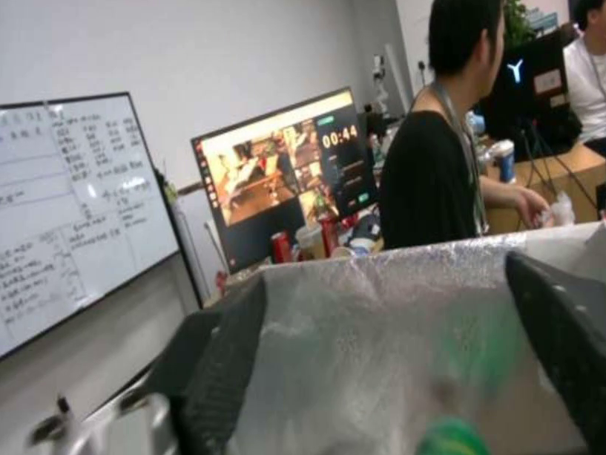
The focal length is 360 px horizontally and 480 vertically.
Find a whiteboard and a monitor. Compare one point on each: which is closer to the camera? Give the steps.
Whiteboard: at (84, 219), depth: about 208.9 cm
Monitor: at (291, 167), depth: about 130.3 cm
Compare the depths: 130.3 < 208.9
Closer to the camera: monitor
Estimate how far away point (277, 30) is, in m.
4.175
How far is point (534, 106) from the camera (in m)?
1.540
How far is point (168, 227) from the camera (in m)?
2.611
